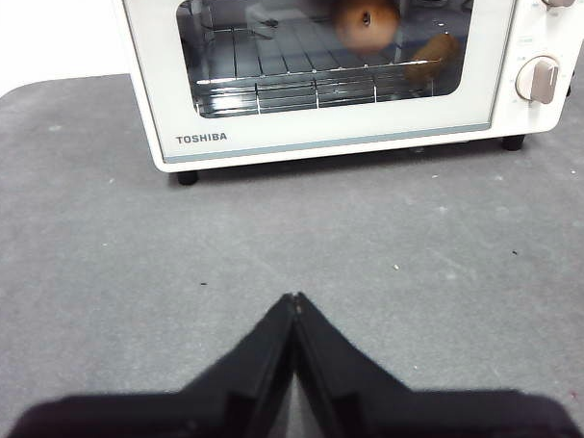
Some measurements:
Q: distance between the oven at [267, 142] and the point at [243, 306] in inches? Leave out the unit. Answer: 6.2
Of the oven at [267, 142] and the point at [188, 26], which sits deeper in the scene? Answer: oven at [267, 142]
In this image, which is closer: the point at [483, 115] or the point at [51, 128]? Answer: point at [483, 115]
